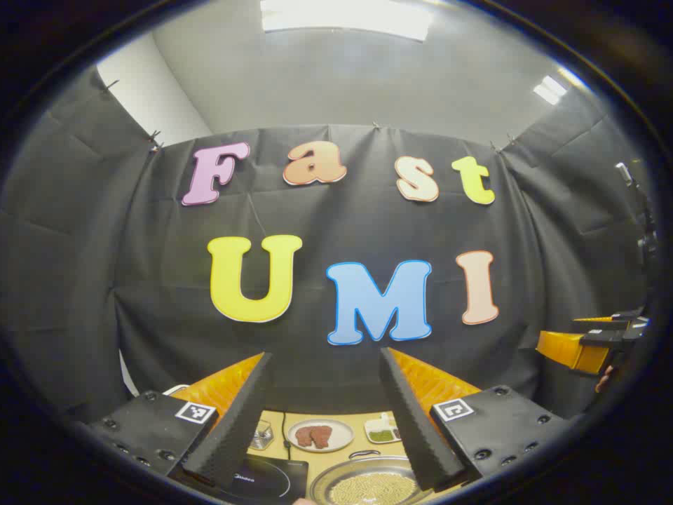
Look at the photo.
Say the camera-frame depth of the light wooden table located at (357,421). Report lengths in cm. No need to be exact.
about 61 centimeters
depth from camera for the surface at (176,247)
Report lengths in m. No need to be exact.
about 0.74 meters
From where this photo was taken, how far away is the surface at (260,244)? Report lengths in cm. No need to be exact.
about 79 centimeters
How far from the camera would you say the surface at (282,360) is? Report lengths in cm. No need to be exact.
about 69 centimeters
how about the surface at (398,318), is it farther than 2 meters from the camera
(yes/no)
no
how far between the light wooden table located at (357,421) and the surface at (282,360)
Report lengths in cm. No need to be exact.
about 40 centimeters
